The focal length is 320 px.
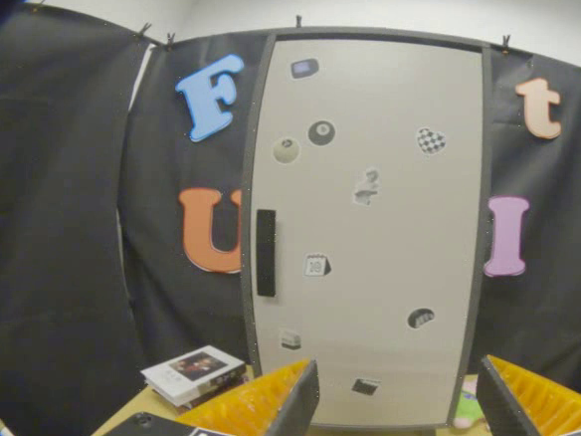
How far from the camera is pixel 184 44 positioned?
1129mm

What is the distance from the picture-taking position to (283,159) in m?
0.471

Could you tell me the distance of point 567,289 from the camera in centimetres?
80.1

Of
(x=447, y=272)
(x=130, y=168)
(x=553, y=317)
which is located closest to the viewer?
(x=447, y=272)

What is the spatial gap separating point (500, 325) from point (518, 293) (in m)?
0.151

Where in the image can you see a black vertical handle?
[264,253]

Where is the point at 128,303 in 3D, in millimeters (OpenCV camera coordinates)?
(-680, 355, 1122)

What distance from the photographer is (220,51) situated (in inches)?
42.92

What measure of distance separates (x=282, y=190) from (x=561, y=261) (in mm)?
1038

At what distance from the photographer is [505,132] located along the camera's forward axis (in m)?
0.884

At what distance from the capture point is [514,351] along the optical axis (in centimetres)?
86.3

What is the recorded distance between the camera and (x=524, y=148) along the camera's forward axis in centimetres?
88.4

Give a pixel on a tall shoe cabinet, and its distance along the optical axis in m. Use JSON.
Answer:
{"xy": [367, 236], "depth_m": 0.445}

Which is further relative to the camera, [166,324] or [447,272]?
[166,324]

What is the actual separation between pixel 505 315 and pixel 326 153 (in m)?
0.955

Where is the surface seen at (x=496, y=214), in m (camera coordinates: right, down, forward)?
(0.674, -0.022, 0.903)

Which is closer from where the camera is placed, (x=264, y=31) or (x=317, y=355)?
(x=317, y=355)

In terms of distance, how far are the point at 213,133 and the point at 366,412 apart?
1.039 meters

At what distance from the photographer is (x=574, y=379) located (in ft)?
2.320
